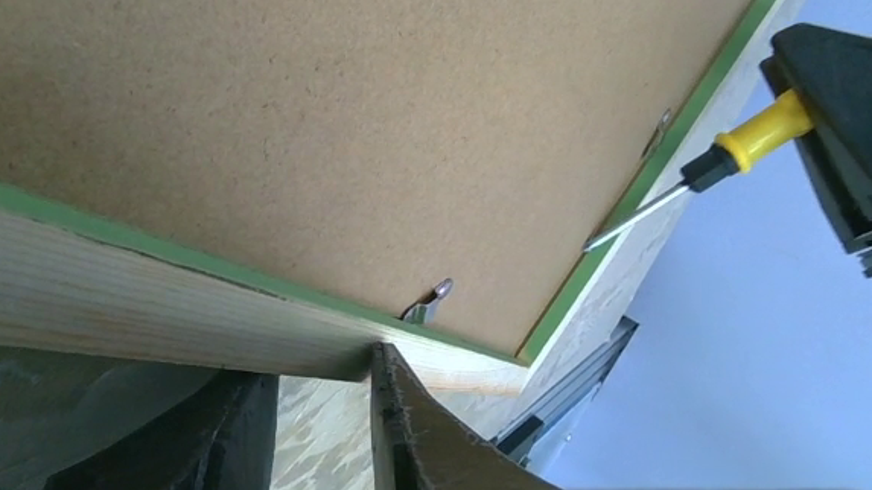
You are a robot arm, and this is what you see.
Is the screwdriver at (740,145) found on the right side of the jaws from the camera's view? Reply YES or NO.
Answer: YES.
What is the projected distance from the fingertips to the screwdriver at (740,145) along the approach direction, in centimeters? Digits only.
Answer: 11.6
